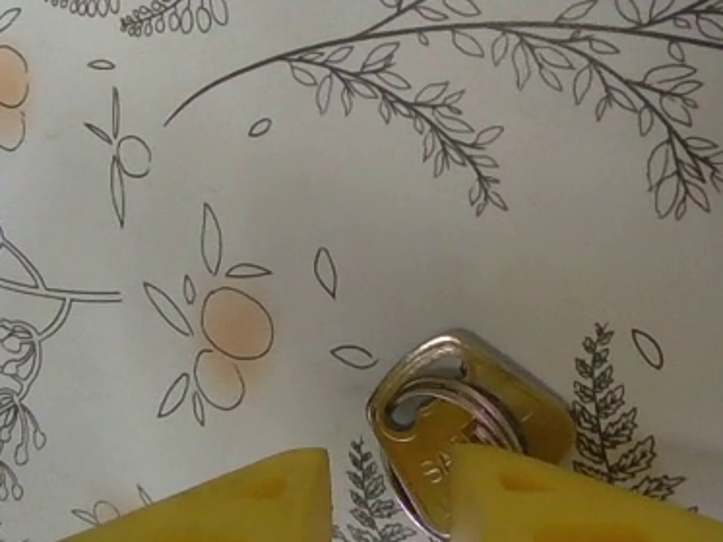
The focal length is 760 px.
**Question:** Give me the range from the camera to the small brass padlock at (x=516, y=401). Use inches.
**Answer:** 3.8 in.

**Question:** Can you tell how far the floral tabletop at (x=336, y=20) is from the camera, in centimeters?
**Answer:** The camera is 9.7 cm from the floral tabletop at (x=336, y=20).

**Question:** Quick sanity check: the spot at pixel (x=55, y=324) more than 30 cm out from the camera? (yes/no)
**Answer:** no

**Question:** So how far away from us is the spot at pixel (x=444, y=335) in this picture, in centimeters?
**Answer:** Estimated at 10.0 cm.

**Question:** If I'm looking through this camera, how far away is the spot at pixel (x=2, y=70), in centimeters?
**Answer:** About 12.5 cm.

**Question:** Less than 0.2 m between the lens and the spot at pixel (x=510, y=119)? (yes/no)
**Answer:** yes

